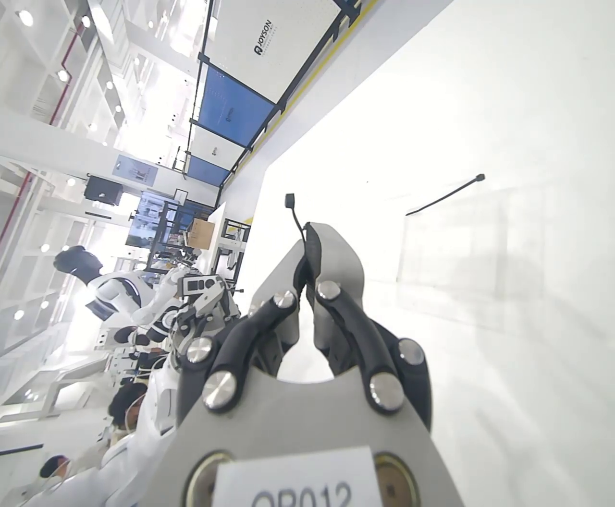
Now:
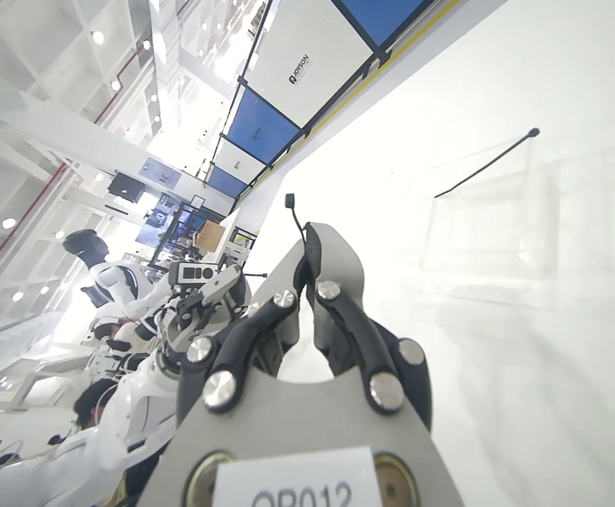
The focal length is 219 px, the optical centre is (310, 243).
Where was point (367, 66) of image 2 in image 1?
[337, 25]
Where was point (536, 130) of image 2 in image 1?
[482, 176]
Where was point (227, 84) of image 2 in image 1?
[187, 58]
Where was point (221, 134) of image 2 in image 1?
[191, 120]
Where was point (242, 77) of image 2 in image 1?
[202, 52]
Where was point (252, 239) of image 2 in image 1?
[244, 228]
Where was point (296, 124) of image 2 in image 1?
[269, 99]
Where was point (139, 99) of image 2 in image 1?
[93, 88]
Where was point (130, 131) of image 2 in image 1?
[92, 126]
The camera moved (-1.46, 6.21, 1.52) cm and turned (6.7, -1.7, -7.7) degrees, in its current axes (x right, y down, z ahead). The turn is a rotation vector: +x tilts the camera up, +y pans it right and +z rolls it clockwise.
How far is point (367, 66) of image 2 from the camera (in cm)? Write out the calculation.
In image 1: (337, 25)
Lens distortion: small
With the camera's turn undone = (337, 25) rotated by (-6.7, 1.7, 7.7) degrees = (365, 75)
Disparity in y = 75 − 66 = 9 px, too small to triangulate
Depth by eye ≈ 211.9 cm
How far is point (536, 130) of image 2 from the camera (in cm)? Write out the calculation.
In image 1: (482, 176)
Lens distortion: small
With the camera's turn undone = (482, 176) rotated by (-6.7, 1.7, 7.7) degrees = (494, 226)
Disparity in y = 226 − 130 = 96 px
Pixels from centre = 226 − 243 = -17 px
Depth = (focal length × move down − pixels from centre × move ahead) / disparity = (219 × 6.21 − (-17) × 1.52) / 96 = (1359.99 − (-25.84)) / 96 = 1385.83 / 96 = 14.4 cm
